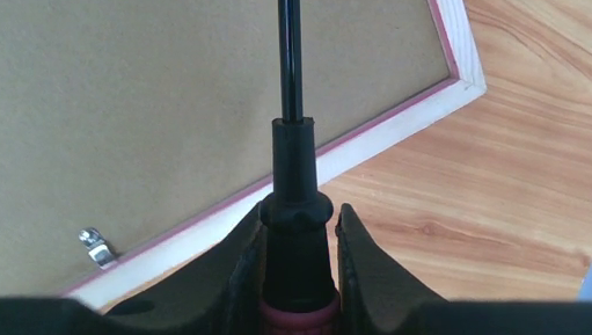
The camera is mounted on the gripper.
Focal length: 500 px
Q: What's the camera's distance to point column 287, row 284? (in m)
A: ~0.105 m
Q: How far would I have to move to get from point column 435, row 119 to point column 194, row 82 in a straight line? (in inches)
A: ~5.3 in
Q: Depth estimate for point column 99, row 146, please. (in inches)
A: ~8.7 in
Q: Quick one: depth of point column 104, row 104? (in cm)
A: ~21.5 cm
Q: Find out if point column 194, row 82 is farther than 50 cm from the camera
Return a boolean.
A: false
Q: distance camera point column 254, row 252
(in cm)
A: ~10.8 cm
